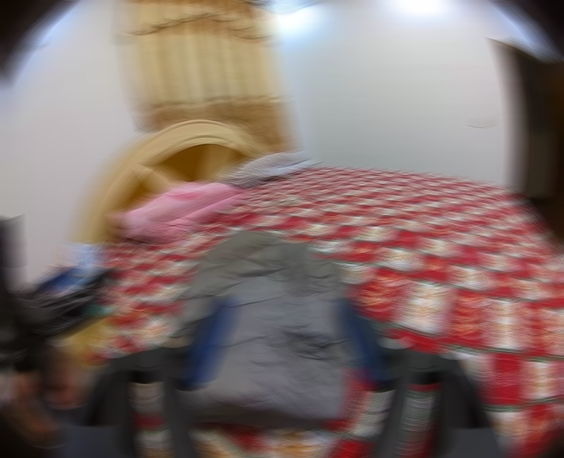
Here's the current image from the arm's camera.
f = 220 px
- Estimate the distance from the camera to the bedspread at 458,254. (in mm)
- 426 millimetres
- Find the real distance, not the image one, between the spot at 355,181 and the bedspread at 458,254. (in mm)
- 795 millimetres
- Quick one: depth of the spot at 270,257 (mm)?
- 363 millimetres
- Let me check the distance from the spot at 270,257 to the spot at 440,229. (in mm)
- 534 millimetres
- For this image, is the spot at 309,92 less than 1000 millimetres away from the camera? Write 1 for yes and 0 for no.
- 0
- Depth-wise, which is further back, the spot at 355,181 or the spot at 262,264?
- the spot at 355,181
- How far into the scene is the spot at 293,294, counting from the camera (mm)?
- 307 millimetres
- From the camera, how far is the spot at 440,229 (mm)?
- 539 millimetres
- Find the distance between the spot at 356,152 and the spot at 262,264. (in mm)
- 2287 millimetres
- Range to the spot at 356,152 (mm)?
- 2198 millimetres
